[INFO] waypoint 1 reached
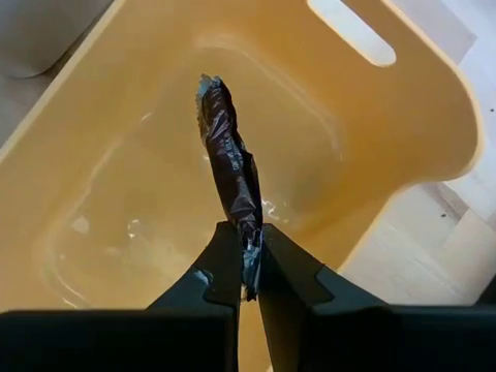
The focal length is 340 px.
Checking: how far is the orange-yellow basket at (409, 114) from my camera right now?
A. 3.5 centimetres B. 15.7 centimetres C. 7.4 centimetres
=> B.
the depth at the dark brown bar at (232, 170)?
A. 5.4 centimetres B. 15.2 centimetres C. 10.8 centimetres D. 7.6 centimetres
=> C.
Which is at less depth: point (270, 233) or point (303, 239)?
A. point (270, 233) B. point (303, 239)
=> A.
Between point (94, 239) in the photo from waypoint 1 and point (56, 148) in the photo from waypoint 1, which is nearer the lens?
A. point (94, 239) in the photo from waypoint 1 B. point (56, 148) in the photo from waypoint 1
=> B.
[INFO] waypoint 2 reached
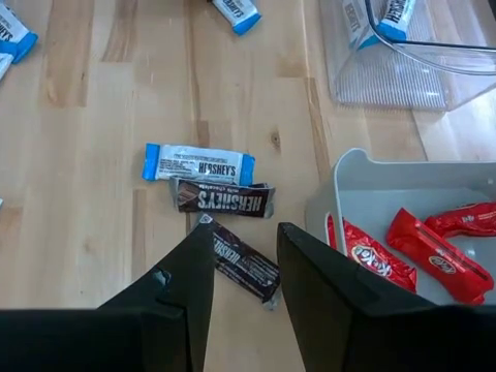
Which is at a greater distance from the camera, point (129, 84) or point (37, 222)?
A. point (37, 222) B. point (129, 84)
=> B.
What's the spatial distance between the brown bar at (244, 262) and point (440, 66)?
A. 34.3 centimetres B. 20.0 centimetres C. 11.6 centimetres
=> B.
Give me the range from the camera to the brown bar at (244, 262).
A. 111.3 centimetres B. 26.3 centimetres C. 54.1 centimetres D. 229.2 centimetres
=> B.
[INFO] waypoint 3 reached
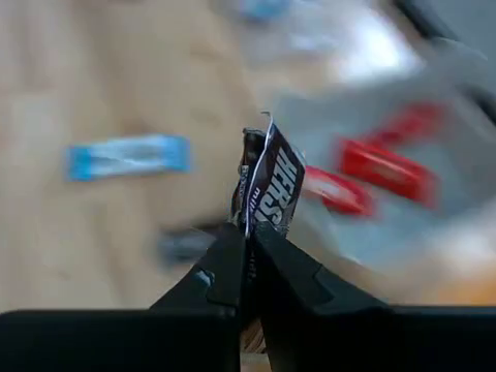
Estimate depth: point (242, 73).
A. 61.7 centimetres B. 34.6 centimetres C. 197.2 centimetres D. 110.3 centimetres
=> B.
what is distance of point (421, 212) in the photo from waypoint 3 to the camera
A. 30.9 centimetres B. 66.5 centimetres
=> A.
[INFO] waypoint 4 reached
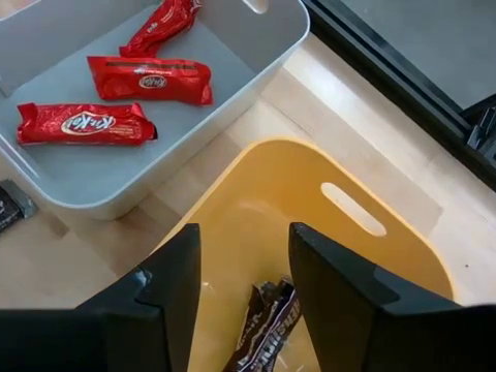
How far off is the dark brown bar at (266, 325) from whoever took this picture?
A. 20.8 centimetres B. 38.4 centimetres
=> A.
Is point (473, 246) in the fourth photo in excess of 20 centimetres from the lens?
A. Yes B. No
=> A.
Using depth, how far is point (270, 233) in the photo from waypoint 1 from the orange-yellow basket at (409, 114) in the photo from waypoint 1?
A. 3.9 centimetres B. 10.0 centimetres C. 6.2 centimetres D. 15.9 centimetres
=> B.
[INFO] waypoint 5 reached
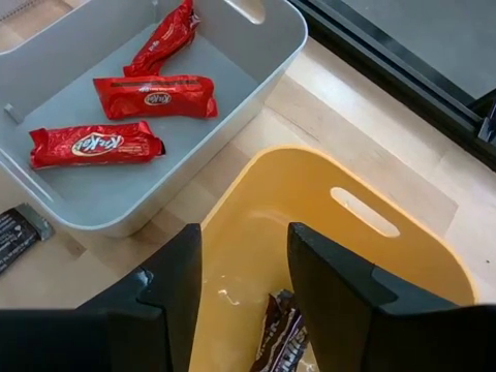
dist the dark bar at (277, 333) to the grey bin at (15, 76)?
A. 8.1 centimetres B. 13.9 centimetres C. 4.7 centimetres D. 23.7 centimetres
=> D.
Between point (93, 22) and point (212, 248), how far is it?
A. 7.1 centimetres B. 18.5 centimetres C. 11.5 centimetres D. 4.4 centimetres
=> B.
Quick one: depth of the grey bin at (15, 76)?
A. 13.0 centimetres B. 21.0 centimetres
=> B.
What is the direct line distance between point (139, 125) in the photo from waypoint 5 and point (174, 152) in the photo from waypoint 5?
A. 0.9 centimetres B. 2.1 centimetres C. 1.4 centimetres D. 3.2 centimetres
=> D.
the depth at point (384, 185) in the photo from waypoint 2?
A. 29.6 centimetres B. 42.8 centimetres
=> A.
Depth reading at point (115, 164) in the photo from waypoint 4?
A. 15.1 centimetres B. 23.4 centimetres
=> B.
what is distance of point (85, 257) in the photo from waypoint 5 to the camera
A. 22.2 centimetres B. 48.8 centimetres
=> A.
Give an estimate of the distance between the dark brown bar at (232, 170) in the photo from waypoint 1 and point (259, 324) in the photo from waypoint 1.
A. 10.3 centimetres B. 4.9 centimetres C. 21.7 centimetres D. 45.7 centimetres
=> A.
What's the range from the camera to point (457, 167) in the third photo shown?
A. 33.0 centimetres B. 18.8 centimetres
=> A.
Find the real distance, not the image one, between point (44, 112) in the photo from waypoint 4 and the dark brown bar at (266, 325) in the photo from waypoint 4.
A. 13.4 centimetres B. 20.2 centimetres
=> B.
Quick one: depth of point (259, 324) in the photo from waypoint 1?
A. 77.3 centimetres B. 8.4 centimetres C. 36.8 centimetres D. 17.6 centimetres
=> D.
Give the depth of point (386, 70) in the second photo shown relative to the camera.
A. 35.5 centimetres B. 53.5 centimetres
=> A.
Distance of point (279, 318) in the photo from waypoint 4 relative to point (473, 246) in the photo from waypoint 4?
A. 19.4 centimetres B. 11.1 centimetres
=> A.
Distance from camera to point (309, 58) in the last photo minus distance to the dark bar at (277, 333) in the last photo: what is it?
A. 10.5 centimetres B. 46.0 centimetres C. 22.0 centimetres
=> A.
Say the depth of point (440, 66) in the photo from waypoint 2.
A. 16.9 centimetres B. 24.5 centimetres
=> B.
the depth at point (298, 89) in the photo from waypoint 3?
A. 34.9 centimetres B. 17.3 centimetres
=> A.
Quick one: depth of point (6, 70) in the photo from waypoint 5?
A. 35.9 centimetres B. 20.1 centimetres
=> B.
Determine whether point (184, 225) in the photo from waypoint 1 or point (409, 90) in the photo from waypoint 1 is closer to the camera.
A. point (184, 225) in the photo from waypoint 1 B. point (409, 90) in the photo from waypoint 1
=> B.
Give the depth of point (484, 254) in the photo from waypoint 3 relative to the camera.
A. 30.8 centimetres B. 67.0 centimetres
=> A.
